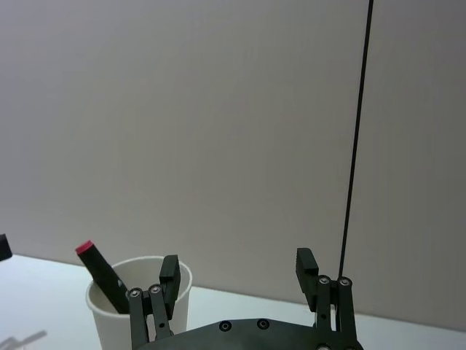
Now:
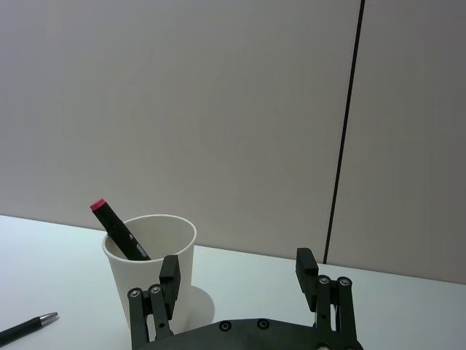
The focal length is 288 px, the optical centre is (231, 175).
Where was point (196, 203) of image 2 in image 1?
[196, 240]
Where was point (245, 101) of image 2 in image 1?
[247, 133]
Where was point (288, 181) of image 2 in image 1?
[294, 217]
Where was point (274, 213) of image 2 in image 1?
[280, 251]
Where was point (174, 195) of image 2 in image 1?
[172, 232]
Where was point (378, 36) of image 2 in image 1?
[385, 66]
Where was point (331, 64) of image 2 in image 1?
[336, 94]
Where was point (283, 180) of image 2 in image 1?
[288, 216]
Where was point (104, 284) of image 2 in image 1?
[92, 333]
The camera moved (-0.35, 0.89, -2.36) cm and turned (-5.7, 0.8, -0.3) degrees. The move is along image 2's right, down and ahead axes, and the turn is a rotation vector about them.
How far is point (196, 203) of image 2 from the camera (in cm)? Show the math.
Match in image 1: (196, 240)
Lens distortion: small
Corrected for the turn = (196, 240) rotated by (5.7, -0.8, 0.3) degrees = (192, 210)
Shift in y = 210 − 203 = 7 px, too small to triangulate
Estimated depth ≈ 44.5 cm
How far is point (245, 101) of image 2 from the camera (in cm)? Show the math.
Match in image 1: (247, 133)
Lens distortion: small
Corrected for the turn = (247, 133) rotated by (5.7, -0.8, 0.3) degrees = (244, 103)
Shift in y = 103 − 101 = 2 px, too small to triangulate
Estimated depth ≈ 37.2 cm
